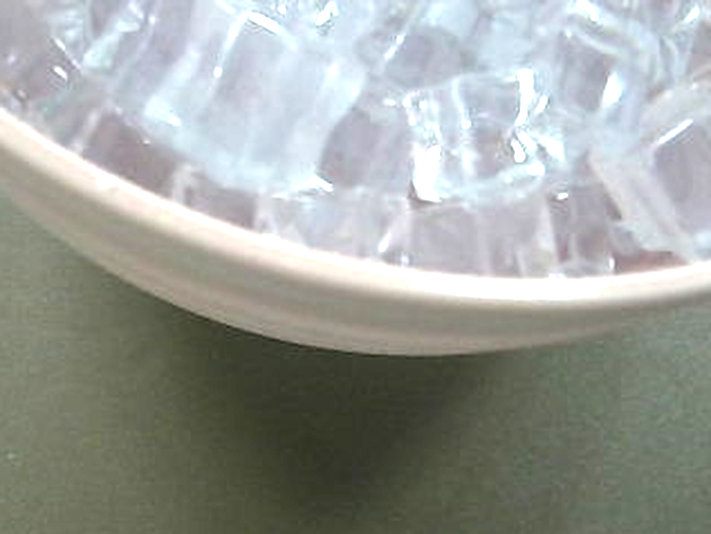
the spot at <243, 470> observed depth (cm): 20.3
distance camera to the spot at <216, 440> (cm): 20.4
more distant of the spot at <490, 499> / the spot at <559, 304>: spot at <490, 499>
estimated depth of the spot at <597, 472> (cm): 21.9
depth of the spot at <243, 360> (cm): 21.2
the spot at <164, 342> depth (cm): 21.0
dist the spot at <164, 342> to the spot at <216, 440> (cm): 2.3
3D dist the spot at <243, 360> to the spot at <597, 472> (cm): 7.6
